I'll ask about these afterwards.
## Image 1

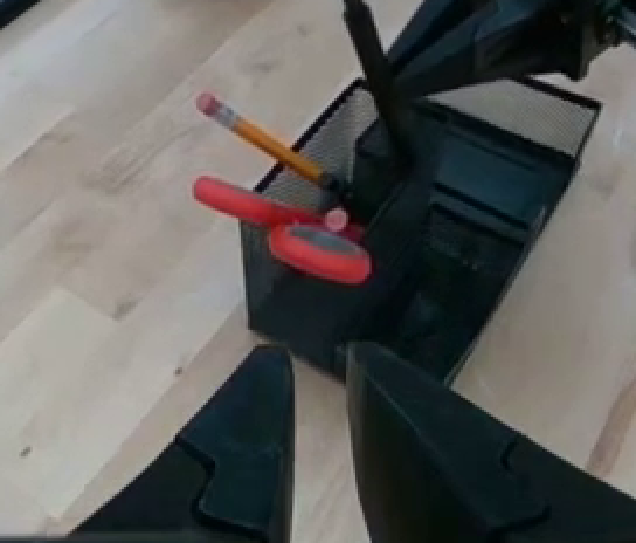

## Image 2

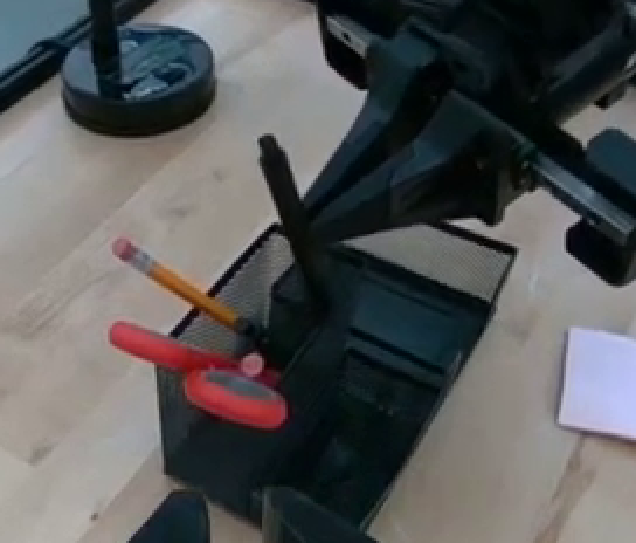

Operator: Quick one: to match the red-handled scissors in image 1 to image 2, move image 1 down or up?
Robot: down
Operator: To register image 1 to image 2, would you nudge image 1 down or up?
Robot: down
